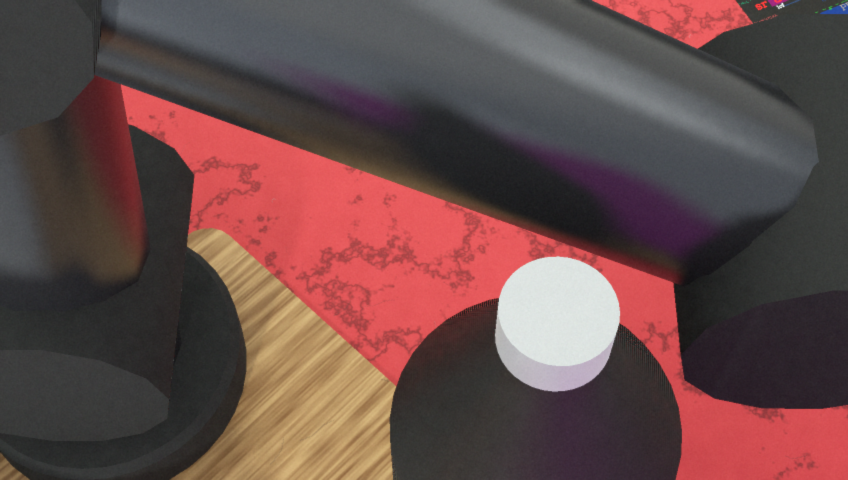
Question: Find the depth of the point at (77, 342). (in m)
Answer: 0.487 metres

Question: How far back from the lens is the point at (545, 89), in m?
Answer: 0.372 metres

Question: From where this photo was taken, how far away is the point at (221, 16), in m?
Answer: 0.336 metres

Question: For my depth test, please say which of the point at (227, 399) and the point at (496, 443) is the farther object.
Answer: the point at (227, 399)

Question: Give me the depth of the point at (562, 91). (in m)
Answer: 0.375 metres

